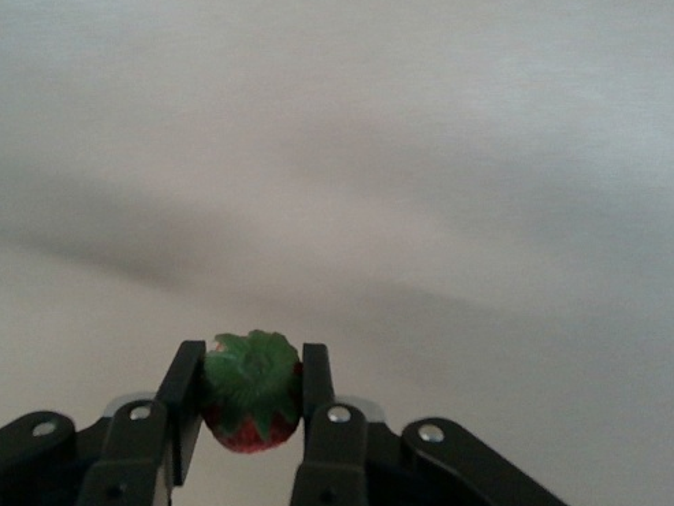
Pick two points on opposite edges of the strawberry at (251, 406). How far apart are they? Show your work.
Real span ≈ 3.2 cm
Edges: (251, 331), (251, 451)
Span in the image = 451 - 331 = 120 px
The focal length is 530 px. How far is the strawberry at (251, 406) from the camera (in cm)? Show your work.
Distance = focal length · real span / span in the image = 530 · 3.2 / 120 = 14.1 cm
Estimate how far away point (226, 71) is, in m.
0.23
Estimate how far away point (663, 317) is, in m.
0.26
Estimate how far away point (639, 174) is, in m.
0.24
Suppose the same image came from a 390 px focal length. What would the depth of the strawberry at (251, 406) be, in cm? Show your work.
Distance = focal length · real span / span in the image = 390 · 3.2 / 120 = 10.4 cm
